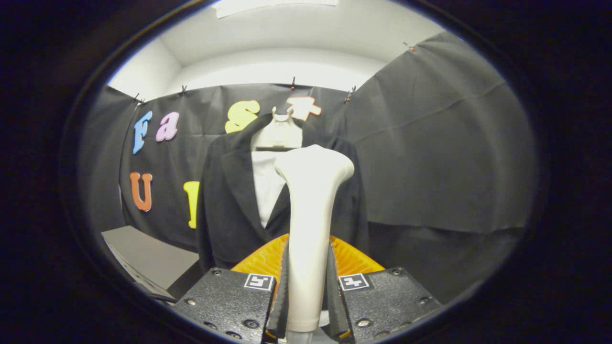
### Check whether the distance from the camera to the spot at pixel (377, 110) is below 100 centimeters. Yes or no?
Yes

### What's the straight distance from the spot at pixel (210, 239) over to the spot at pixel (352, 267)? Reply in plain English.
The 3D distance between the spot at pixel (210, 239) and the spot at pixel (352, 267) comes to 36.4 centimeters.

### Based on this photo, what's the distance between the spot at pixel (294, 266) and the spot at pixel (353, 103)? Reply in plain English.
The direct distance between the spot at pixel (294, 266) and the spot at pixel (353, 103) works out to 86.5 centimeters.

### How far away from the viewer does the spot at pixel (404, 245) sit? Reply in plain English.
Relative to the camera, the spot at pixel (404, 245) sits at a depth of 37.0 centimeters.

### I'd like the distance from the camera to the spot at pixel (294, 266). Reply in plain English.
The spot at pixel (294, 266) sits 8.7 centimeters from the camera.

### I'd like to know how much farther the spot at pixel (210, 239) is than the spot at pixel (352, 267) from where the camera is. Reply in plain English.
With the spot at pixel (352, 267) set to zero depth, the spot at pixel (210, 239) sits at 20.9 centimeters.

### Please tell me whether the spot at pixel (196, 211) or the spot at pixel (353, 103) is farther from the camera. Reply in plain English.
Of the pair the spot at pixel (196, 211) and the spot at pixel (353, 103), the one farther out is the spot at pixel (353, 103).

